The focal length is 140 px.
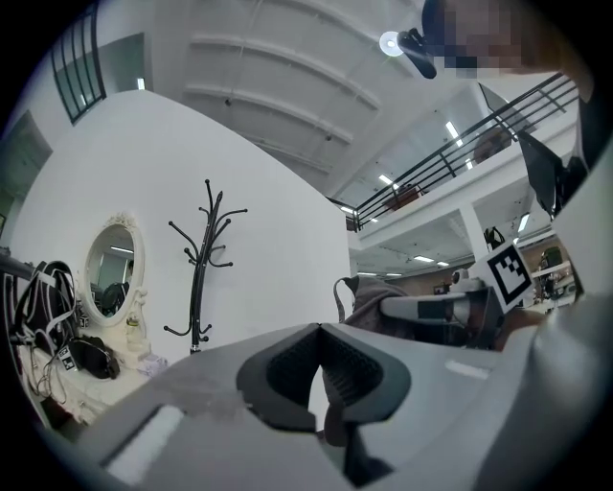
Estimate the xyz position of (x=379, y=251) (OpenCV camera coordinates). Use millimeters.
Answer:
(2053, 118, 3942)

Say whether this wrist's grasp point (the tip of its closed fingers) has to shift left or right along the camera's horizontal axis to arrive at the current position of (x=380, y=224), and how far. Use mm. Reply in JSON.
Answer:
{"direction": "right", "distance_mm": 1669}

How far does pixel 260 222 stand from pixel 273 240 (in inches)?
6.24

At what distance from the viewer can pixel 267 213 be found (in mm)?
1046

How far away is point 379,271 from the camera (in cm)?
567.8

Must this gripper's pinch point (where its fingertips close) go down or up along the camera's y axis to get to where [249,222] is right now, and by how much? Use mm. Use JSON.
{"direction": "up", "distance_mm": 233}

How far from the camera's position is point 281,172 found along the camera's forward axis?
4.065 ft

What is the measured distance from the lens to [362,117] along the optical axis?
11.122 ft

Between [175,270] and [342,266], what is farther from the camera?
[342,266]

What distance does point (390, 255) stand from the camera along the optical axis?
4205mm

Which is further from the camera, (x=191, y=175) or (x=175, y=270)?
(x=191, y=175)

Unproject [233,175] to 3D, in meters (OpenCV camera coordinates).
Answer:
(-0.602, -0.579, 1.003)

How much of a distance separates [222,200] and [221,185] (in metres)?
0.14

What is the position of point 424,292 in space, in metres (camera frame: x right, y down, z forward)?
(5.327, 2.086, 5.448)

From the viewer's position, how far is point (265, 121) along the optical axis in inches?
138.64

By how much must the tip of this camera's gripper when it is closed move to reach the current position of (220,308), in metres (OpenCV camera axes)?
(-0.514, 0.295, 0.610)

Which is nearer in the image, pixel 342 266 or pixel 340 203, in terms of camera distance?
pixel 342 266

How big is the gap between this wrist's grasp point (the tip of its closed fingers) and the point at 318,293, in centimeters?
97.6

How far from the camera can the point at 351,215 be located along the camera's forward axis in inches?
169.04

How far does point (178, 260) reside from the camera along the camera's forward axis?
67.3cm

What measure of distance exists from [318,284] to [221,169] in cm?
118.7

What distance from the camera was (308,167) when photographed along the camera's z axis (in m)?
4.99

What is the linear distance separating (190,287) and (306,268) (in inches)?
29.85

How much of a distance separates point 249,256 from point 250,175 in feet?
2.27

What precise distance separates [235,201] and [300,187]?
606mm

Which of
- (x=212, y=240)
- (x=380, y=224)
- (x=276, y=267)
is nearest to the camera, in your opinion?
(x=212, y=240)

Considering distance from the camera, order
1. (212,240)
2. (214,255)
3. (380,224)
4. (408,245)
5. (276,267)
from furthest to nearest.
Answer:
(408,245) → (380,224) → (276,267) → (214,255) → (212,240)
